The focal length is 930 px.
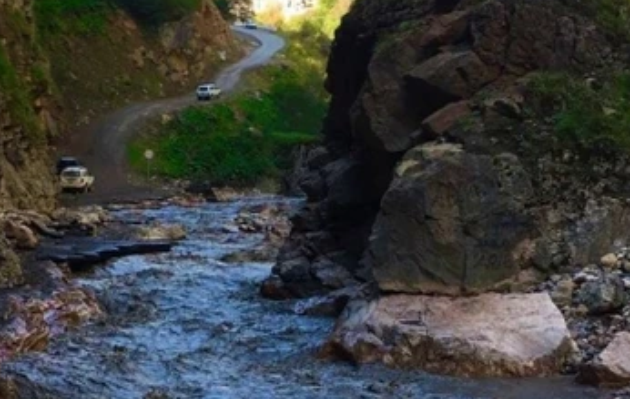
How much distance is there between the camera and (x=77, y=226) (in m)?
33.8

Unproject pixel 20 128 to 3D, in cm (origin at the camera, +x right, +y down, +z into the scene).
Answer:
(-1174, -285, 3644)

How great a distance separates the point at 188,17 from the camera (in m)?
79.0

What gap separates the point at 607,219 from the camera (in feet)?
66.3

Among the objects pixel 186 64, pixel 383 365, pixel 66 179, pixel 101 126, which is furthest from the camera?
pixel 186 64

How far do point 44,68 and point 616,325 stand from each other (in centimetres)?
3635

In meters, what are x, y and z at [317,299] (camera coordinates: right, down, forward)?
(0.06, 2.41, 22.55)

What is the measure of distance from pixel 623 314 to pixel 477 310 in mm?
2588

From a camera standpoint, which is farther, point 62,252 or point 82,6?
point 82,6

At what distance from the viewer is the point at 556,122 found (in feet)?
69.7

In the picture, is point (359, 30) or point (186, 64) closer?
point (359, 30)

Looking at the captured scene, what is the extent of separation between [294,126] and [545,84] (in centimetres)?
5715

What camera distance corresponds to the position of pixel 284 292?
23.7 meters

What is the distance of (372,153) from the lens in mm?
24891

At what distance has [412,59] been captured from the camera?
23.7 meters

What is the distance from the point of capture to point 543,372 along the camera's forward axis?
627 inches

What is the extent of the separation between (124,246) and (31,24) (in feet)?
79.0

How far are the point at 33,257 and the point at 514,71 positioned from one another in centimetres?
1398

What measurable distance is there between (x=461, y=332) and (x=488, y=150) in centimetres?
505

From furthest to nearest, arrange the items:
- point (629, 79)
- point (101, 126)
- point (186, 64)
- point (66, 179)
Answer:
1. point (186, 64)
2. point (101, 126)
3. point (66, 179)
4. point (629, 79)

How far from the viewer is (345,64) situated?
29739mm

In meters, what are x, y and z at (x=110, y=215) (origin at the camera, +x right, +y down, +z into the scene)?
(-8.87, 0.71, 39.83)
